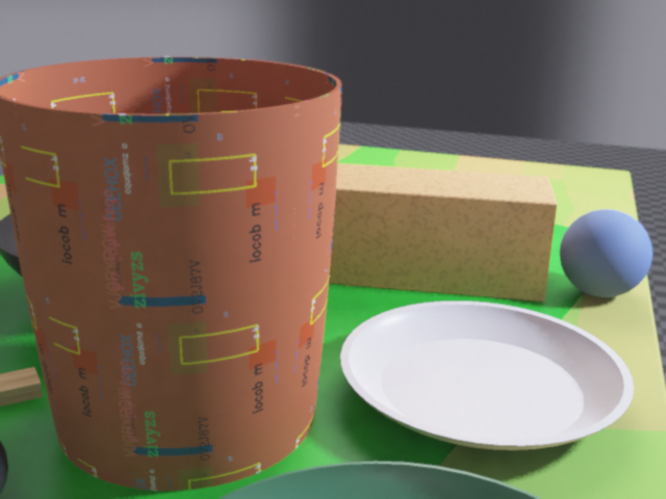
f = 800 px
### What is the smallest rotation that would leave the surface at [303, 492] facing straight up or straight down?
44 deg

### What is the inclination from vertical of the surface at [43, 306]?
3 deg

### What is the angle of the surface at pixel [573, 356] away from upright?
55 deg

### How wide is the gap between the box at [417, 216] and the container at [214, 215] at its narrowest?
4 inches

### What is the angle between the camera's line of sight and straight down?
69 deg

